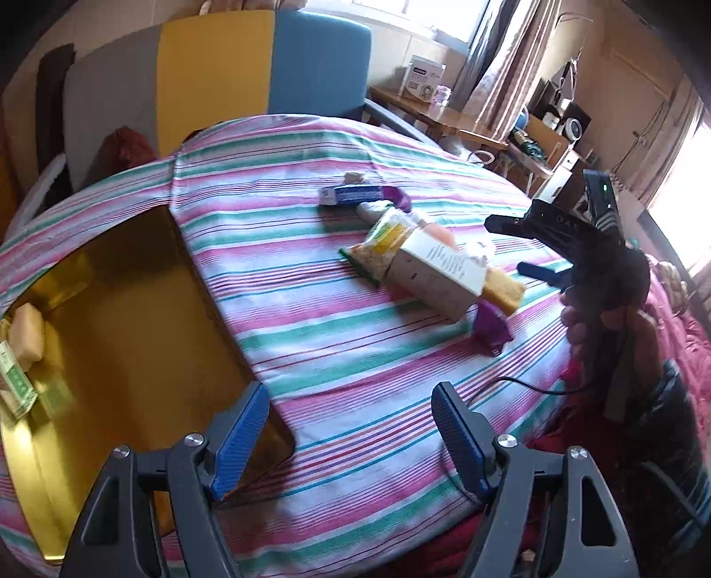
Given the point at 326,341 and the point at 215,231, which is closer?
the point at 326,341

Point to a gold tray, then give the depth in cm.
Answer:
(133, 334), 20.3 cm

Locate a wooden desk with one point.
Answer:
[444,115]

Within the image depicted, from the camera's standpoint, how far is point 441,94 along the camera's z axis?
104.3 cm

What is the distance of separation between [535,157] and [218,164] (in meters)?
1.902

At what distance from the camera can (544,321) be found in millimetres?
345

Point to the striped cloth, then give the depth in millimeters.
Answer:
[337, 339], 253 millimeters

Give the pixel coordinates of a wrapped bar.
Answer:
(26, 339)

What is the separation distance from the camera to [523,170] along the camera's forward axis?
1.499 metres

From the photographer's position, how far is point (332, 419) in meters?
0.208

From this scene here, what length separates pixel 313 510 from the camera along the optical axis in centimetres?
16.3

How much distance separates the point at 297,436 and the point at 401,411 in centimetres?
9.2

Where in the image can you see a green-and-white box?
(12,383)

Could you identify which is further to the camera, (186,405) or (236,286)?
(236,286)

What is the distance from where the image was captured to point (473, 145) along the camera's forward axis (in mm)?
1051

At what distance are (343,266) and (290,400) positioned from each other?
0.536 ft

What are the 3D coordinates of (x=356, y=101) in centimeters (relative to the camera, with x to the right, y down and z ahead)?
(2.5, -78.6, 81.0)

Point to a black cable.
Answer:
[525,387]

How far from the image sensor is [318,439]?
0.195 metres

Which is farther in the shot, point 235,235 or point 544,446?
point 235,235

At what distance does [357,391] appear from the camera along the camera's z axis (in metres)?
0.227

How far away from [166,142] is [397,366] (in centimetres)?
95.3

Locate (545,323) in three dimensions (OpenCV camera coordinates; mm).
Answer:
(303, 20, 344)
